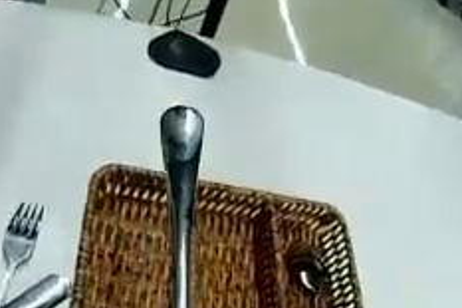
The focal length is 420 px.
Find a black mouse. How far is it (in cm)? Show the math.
Pixel: (179, 52)
Opposite edges: (152, 42), (218, 64)
Size in the image = √((218 − 152)² + (64 − 42)²) = 70 px
Physical size ≈ 9.5 cm
Depth = focal length × physical size ÷ size in the image = 420 × 9.5 ÷ 70 = 57.0 cm
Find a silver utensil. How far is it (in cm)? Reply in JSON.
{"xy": [24, 223], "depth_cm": 36.5}
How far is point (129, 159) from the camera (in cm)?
44.6
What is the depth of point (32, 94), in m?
0.47
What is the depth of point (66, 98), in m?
0.48
